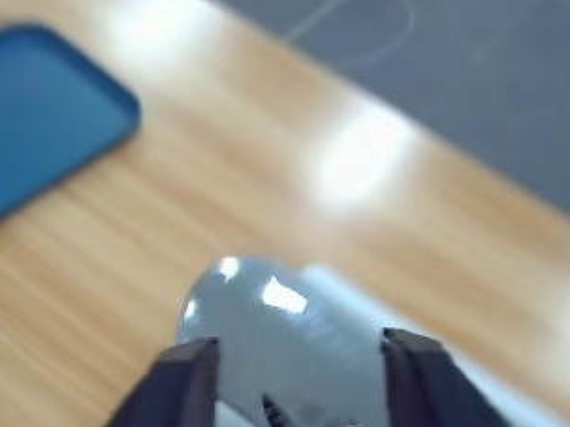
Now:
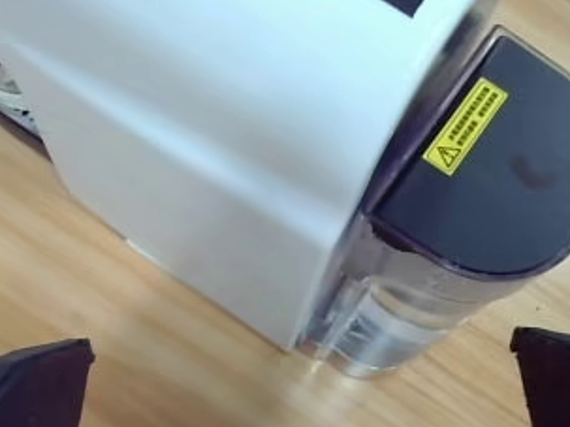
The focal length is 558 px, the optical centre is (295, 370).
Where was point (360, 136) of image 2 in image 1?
out of view
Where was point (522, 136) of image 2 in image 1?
out of view
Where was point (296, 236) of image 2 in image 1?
out of view
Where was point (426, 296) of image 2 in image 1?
out of view
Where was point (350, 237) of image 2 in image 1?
out of view
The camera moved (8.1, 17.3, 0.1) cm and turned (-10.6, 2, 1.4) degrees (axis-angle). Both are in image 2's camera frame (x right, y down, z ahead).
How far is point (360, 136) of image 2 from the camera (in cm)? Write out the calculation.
Match in image 1: out of view, so can't triangulate
Depth: about 17.1 cm
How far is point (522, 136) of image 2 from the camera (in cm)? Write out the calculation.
Match in image 1: out of view, so can't triangulate
Depth: about 20.9 cm
